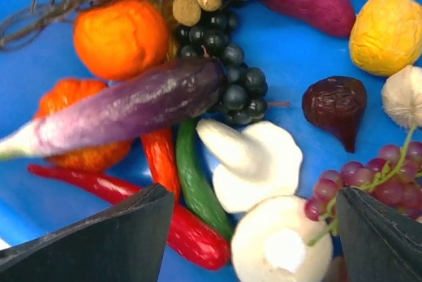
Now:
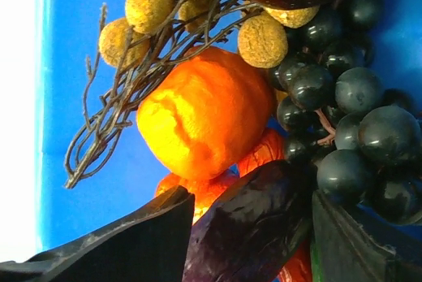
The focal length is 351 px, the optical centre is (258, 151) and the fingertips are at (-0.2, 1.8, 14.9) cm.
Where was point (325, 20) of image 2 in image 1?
[220, 16]
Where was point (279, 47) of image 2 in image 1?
[197, 16]
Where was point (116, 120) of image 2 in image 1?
[63, 14]
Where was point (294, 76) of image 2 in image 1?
[206, 34]
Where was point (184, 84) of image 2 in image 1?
[141, 10]
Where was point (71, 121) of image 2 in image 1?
[16, 0]
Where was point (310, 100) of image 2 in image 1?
[213, 50]
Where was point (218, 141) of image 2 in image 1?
[152, 51]
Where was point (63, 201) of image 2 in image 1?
out of view
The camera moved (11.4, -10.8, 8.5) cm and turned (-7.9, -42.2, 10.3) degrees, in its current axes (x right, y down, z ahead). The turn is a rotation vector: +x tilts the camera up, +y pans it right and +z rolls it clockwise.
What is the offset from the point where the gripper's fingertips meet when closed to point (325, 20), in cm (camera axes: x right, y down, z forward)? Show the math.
In image 1: (220, 16)
Lens distortion: small
With the camera's turn undone = (220, 16) rotated by (7.9, 42.2, -10.3) degrees = (480, -96)
Disparity in x = 480 - 325 = 155 px
Pixels from centre = 480 - 258 = 222 px
Depth = (focal length * move right - pixels from centre * move ahead) / disparity = (351 * 11.4 - 222 * 8.5) / 155 = (4001.4 - 1887) / 155 = 2114.4 / 155 = 13.6 cm
Right of the camera = (x - centre x) * depth / focal length = (325 - 258) * 13.6 / 351 = 2.6 cm
Down from the camera = (y - centre y) * depth / focal length = (20 - 151) * 13.6 / 351 = -5.1 cm
From the fingertips = (right, down, depth) - fingertips = (2.6, -5.1, 13.6) - (-0.2, 1.8, 14.9) = (2.8, -6.9, -1.3) cm
Between the fingers? no
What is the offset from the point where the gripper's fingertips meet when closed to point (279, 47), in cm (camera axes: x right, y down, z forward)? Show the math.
In image 1: (197, 16)
Lens distortion: small
With the camera's turn undone = (197, 16) rotated by (7.9, 42.2, -10.3) degrees = (448, -79)
Disparity in x = 448 - 279 = 169 px
Pixels from centre = 448 - 258 = 190 px
Depth = (focal length * move right - pixels from centre * move ahead) / disparity = (351 * 11.4 - 190 * 8.5) / 169 = (4001.4 - 1615) / 169 = 2386.4 / 169 = 14.1 cm
Right of the camera = (x - centre x) * depth / focal length = (279 - 258) * 14.1 / 351 = 0.8 cm
Down from the camera = (y - centre y) * depth / focal length = (47 - 151) * 14.1 / 351 = -4.2 cm
From the fingertips = (right, down, depth) - fingertips = (0.8, -4.2, 14.1) - (-0.2, 1.8, 14.9) = (1.0, -6.0, -0.8) cm
Between the fingers? no
